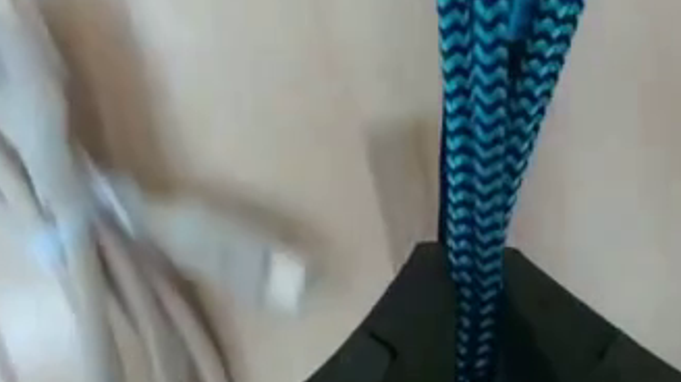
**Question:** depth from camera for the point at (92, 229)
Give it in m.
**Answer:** 0.189 m.

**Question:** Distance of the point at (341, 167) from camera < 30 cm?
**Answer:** Yes.

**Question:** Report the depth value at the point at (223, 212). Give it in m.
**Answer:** 0.174 m.

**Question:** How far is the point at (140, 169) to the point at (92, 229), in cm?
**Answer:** 2.4 cm.

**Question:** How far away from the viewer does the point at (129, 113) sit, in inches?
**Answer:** 6.9 in.

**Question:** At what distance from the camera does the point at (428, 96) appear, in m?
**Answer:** 0.146 m.

